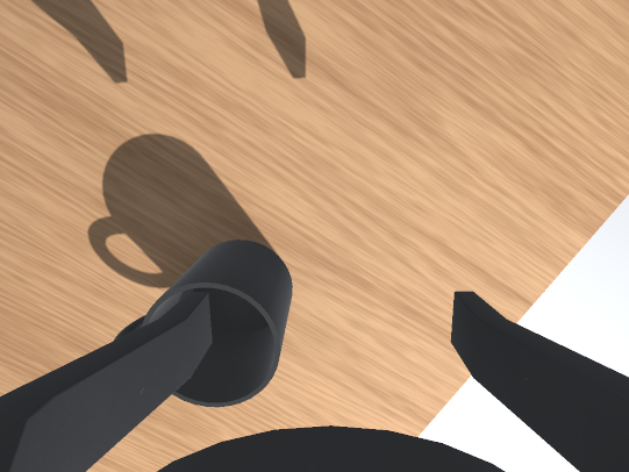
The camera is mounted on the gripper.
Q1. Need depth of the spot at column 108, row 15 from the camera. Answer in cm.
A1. I'd say 24.9 centimeters.

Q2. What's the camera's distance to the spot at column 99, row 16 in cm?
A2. Estimated at 25.0 centimeters.

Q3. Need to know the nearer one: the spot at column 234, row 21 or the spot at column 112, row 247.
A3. That would be the spot at column 234, row 21.

